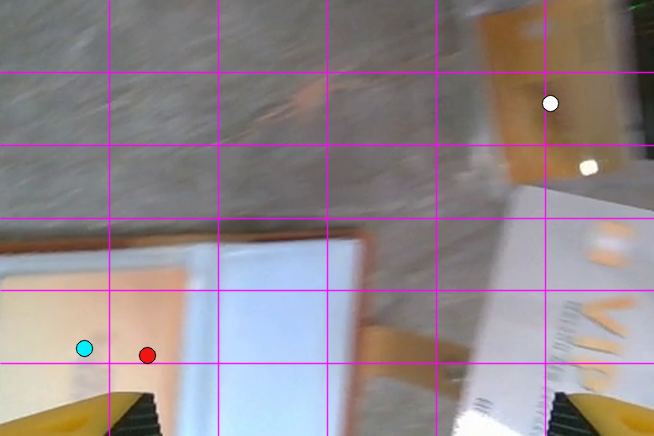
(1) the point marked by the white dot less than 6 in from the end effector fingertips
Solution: no
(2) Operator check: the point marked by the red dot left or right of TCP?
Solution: left
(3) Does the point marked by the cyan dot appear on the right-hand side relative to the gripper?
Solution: no
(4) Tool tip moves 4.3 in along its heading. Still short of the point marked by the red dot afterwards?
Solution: no
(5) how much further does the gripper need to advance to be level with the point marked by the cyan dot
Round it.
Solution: 3 in
